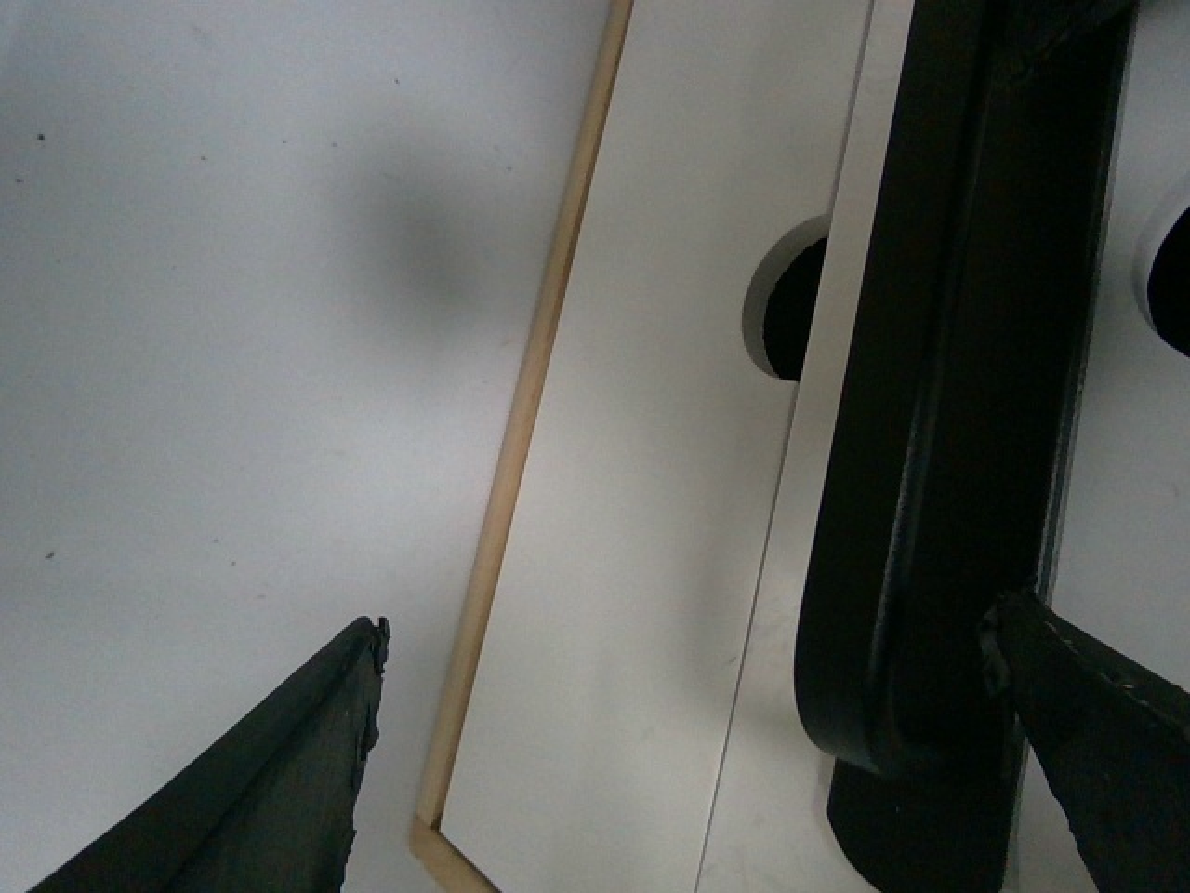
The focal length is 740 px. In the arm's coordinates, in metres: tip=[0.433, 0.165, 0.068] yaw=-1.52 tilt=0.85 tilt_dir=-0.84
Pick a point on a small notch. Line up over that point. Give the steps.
Small notch: pixel (791, 309)
Going straight down, the gripper lands at: (279, 515)
Error right in the image ~ 0.074 m
Error up in the image ~ 0.054 m
Image right, in the arm's axes = (cos(yaw), sin(yaw)) = (cos(-1.52), sin(-1.52)) = (0.051, -0.999)
Image up, in the arm's axes = (-sin(yaw), cos(yaw)) = (0.999, 0.051)
Move = error right * image right + error up * image up = 0.074 * (0.051, -0.999) + 0.054 * (0.999, 0.051) = (0.058, -0.071) m
Target = tip + move = (0.433, 0.165) + (0.058, -0.071) = (0.491, 0.094) m
Length of the move = sqrt(0.058**2 + (-0.071)**2) = 0.092 m
Lined up already (within 0.02 m)? 0.092 >= 0.02, so no
